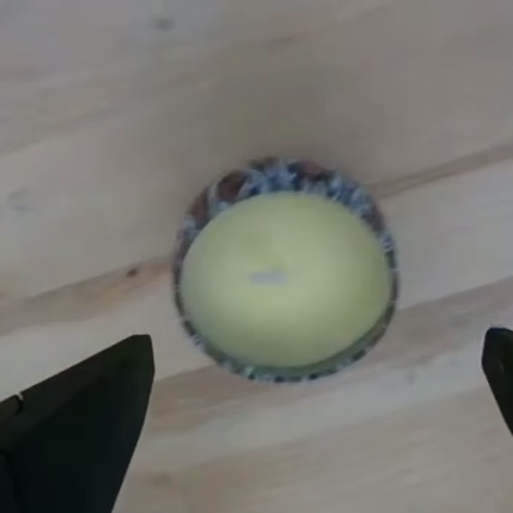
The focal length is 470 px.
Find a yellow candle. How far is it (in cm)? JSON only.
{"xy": [286, 274], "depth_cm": 12.9}
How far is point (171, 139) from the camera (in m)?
0.142
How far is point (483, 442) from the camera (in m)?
0.199
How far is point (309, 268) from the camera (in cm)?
12.7
